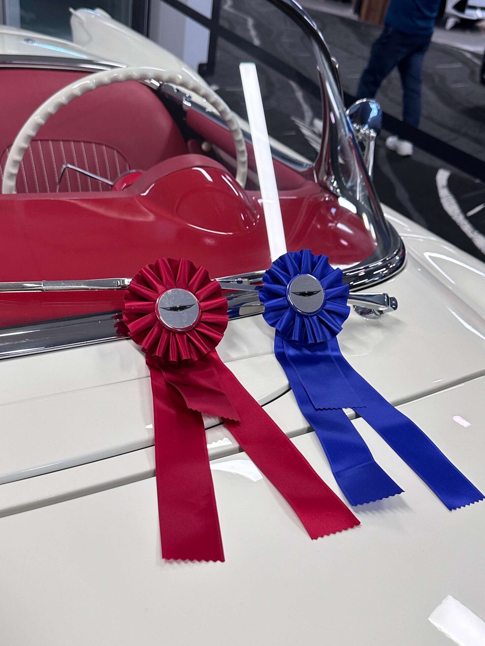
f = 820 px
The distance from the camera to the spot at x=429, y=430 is 77.5 cm.
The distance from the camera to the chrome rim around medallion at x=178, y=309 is 77.3 cm.
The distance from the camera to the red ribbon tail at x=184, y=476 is 69.2 cm.
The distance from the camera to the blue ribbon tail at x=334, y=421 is 76.4 cm.
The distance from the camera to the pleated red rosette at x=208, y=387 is 76.0 cm.
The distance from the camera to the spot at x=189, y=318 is 77.0 cm.
